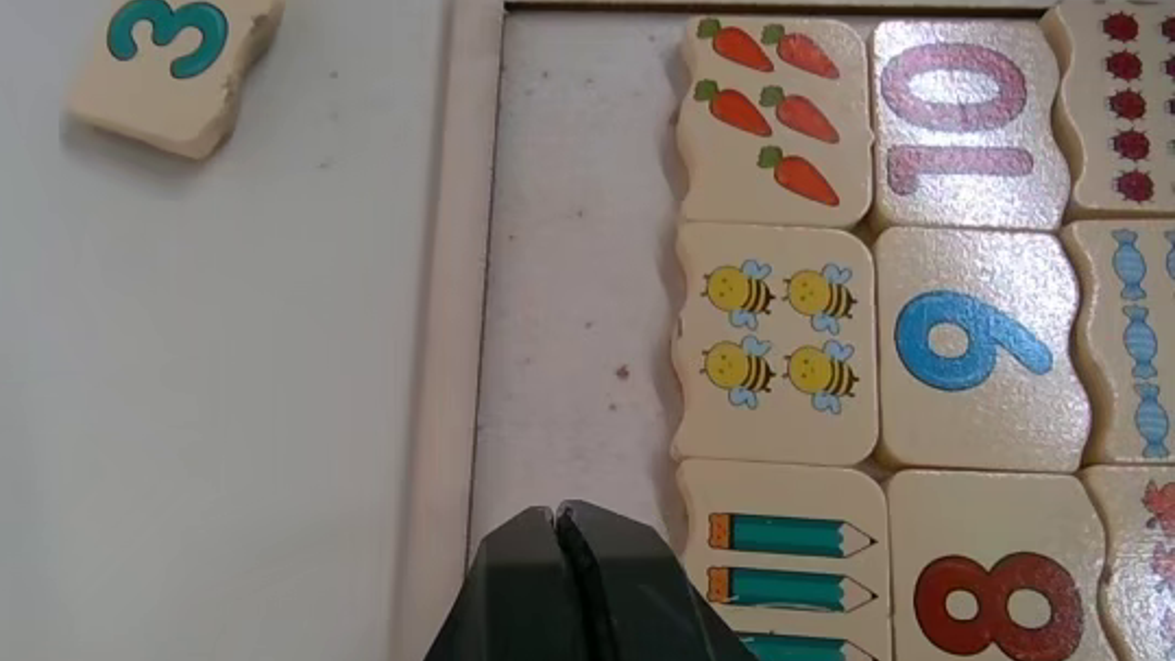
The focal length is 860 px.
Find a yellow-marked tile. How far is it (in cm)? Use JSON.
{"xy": [1003, 651], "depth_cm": 10.9}
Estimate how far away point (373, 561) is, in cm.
12.1
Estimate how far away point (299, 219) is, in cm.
13.5
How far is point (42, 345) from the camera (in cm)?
13.2
